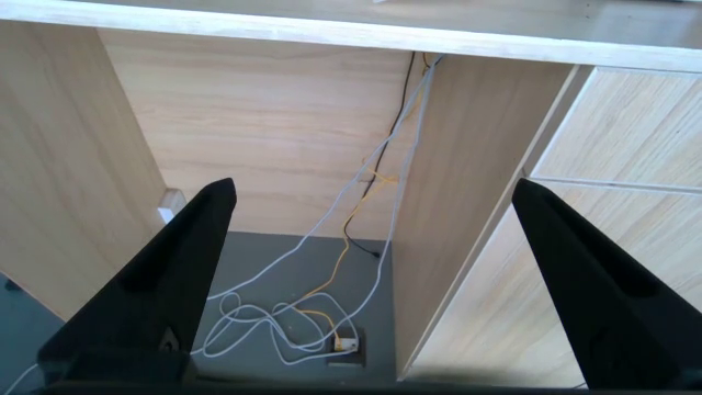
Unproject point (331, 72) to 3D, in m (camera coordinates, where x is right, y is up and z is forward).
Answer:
(-0.049, 0.304, 0.853)

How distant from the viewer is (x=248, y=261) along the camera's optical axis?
123.3 cm

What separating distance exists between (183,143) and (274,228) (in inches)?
16.34

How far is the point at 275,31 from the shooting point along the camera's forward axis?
26.9 cm

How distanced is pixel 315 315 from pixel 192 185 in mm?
553

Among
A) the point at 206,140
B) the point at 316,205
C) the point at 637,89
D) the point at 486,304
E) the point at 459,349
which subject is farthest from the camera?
the point at 316,205

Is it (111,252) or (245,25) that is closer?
(245,25)

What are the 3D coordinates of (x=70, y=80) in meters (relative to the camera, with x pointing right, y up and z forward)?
(-0.572, 0.252, 0.749)

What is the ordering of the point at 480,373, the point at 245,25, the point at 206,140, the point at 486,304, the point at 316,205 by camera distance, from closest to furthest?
the point at 245,25
the point at 486,304
the point at 480,373
the point at 206,140
the point at 316,205

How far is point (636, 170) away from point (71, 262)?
0.974 metres

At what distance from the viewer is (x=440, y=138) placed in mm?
730

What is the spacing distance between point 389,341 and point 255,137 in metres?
0.701

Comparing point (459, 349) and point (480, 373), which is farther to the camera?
point (480, 373)

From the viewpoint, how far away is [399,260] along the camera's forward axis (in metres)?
1.100

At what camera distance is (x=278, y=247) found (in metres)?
1.269

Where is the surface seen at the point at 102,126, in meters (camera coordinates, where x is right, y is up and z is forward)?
(-0.574, 0.179, 0.845)

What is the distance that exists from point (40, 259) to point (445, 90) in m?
0.839

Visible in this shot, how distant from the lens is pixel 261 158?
105.3cm

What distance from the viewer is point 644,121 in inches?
12.65

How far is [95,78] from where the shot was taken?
2.675 feet

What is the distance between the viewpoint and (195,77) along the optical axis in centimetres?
87.9

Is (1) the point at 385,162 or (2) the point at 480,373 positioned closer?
(2) the point at 480,373

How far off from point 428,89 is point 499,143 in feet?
1.383
